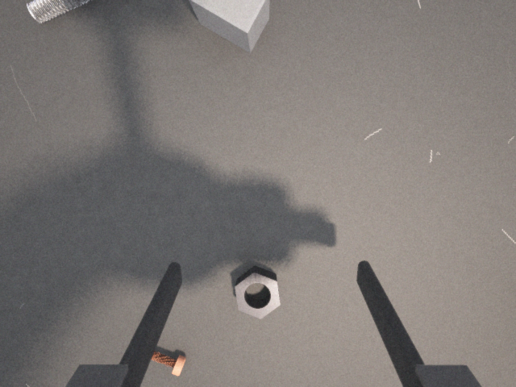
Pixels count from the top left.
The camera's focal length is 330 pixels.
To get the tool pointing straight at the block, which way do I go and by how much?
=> Left by 1.8 centimeters, then up by 12.4 centimeters.
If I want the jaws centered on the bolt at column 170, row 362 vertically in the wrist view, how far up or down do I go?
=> Down by 7.5 centimeters.
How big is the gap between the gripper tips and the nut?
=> 4.3 centimeters.
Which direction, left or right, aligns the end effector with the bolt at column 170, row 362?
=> Left.
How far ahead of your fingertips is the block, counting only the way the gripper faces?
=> 3.5 centimeters.
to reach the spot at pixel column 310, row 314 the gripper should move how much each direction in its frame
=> Right by 2.8 centimeters, then down by 4.8 centimeters, then forward by 2.5 centimeters.
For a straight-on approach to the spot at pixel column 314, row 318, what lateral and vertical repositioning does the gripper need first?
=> Right by 3.0 centimeters, then down by 5.0 centimeters.
